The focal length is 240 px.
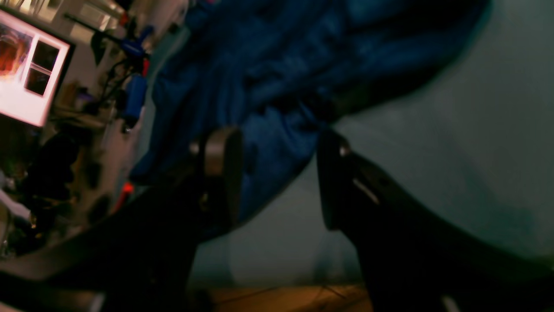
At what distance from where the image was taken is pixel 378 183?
0.072m

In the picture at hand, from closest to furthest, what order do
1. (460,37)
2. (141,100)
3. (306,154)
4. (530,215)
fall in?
(530,215)
(460,37)
(306,154)
(141,100)

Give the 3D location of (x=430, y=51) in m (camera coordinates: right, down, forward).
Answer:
(0.125, -0.085, 0.192)

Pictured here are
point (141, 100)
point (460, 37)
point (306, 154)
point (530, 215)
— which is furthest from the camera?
point (141, 100)

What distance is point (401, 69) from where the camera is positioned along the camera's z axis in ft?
0.670

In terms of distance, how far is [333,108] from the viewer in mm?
240

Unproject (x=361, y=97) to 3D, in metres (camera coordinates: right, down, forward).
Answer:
(0.079, -0.055, 0.223)

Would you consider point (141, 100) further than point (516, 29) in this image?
Yes

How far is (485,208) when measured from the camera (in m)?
0.143

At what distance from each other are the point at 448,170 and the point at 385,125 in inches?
2.30

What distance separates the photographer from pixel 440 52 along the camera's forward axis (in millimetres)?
187

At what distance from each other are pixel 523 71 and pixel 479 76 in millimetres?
22

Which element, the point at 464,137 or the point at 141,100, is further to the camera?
the point at 141,100

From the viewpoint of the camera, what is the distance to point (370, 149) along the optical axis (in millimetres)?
203

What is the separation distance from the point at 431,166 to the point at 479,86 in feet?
0.210

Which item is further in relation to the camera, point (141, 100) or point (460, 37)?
point (141, 100)

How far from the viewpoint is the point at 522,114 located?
0.470ft

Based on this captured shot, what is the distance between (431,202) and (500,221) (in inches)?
1.42

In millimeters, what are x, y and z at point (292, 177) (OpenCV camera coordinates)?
(16, 22, 255)

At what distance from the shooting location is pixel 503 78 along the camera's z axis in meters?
0.155

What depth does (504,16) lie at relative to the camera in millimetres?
164

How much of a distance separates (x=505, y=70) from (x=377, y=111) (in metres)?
0.085

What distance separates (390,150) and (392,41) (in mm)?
105
